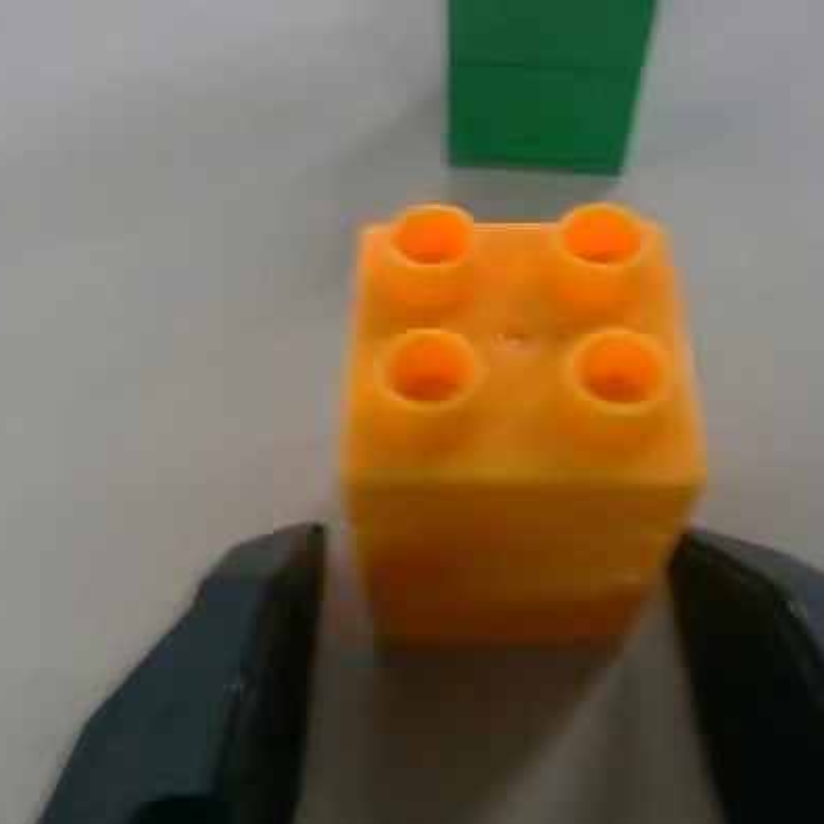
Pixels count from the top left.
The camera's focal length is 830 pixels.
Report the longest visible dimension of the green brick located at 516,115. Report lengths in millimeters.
I'd say 30 millimeters.
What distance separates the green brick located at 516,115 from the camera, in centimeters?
Around 13.7 centimeters.
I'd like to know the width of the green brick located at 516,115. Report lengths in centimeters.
Maybe 1.7 centimeters.
